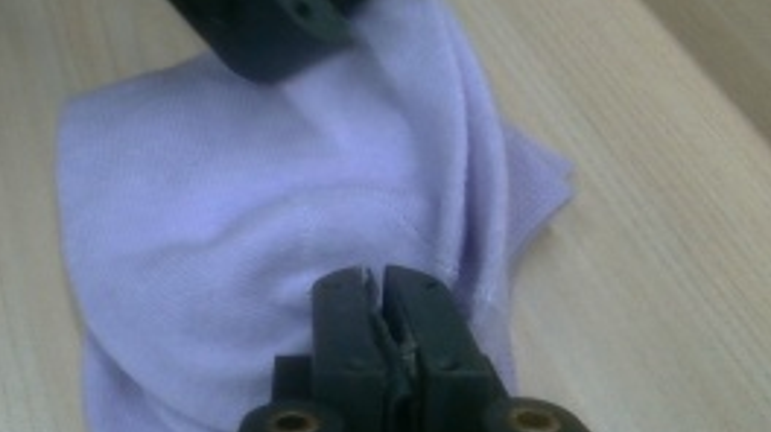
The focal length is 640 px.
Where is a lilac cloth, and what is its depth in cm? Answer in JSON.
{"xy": [243, 185], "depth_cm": 10.5}
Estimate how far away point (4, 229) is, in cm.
13.6
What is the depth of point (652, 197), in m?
0.132
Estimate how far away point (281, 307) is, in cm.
9.7
